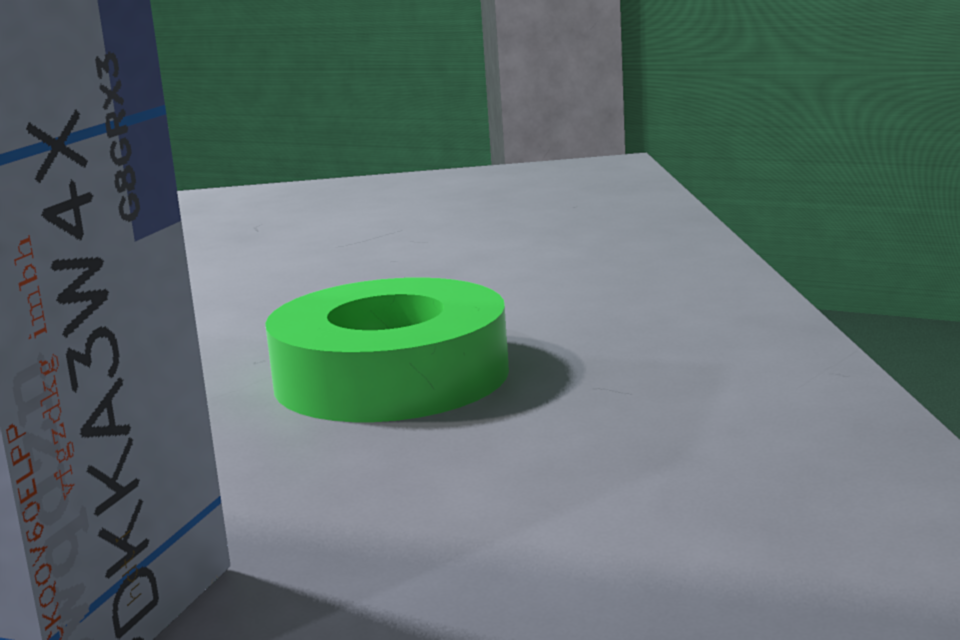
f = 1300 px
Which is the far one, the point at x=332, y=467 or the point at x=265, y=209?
The point at x=265, y=209, I'd say.

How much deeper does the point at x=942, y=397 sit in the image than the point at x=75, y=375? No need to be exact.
Estimated 2105mm.

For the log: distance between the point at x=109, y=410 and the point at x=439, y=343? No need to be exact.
119mm or so.

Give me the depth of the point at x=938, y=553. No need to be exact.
Looks like 248mm.

